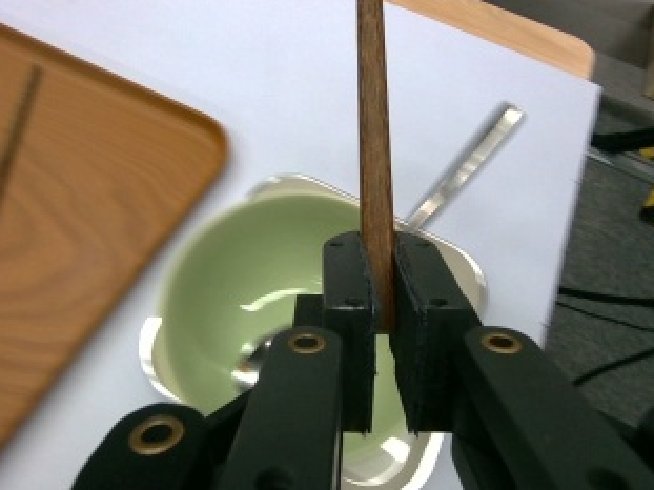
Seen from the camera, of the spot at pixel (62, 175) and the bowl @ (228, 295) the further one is the spot at pixel (62, 175).
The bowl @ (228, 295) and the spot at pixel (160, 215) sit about 8.4 cm from each other.
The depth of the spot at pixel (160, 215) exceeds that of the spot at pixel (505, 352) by 21.0 cm.
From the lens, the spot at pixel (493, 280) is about 28.3 cm away.
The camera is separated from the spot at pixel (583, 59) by 43.9 cm.
